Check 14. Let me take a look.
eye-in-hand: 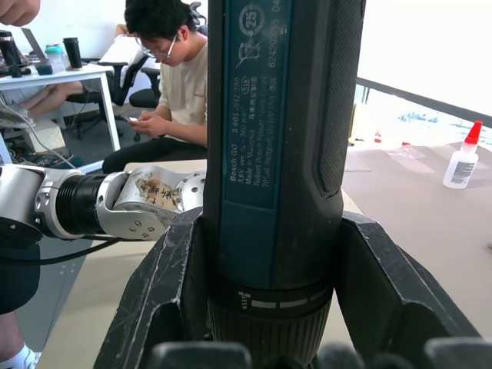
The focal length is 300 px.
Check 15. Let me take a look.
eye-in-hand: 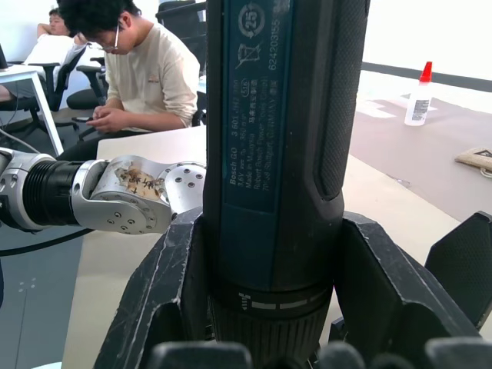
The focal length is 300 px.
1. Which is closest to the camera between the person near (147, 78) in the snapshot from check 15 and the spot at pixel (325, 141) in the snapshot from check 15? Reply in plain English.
The spot at pixel (325, 141) in the snapshot from check 15 is closer to the camera.
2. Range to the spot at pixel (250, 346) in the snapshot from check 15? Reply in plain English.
The camera is 84 millimetres from the spot at pixel (250, 346) in the snapshot from check 15.
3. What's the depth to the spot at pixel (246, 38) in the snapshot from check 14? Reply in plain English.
Close to 62 millimetres.
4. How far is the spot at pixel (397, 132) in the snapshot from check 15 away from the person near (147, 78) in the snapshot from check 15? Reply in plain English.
Looks like 900 millimetres.
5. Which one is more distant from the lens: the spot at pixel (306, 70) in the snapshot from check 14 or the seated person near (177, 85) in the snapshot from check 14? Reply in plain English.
Farther: the seated person near (177, 85) in the snapshot from check 14
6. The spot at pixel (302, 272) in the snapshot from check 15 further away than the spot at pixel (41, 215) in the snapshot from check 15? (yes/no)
no
